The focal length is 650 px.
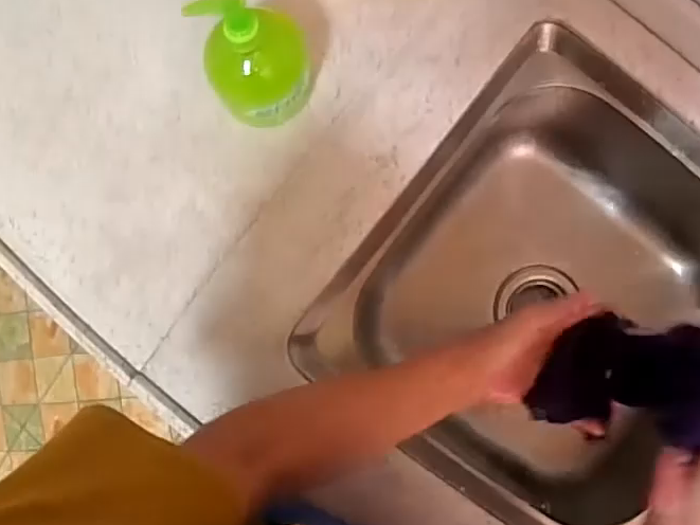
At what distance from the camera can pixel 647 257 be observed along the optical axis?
727mm

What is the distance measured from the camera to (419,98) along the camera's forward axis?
54.9 cm

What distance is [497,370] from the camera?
0.496 meters

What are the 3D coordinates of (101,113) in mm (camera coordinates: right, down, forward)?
(-230, -136, 558)

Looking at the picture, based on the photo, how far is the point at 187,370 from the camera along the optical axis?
0.542 meters

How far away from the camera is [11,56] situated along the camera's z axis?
57.4cm

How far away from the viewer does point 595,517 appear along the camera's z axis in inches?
24.53

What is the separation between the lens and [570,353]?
51.9 centimetres

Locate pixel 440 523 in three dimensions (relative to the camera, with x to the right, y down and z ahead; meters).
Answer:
(0.075, 0.223, 0.523)

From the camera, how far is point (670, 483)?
363mm

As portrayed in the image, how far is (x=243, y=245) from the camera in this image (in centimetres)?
54.8

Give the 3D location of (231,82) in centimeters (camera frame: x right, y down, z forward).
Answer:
(-9.3, -14.0, 48.9)
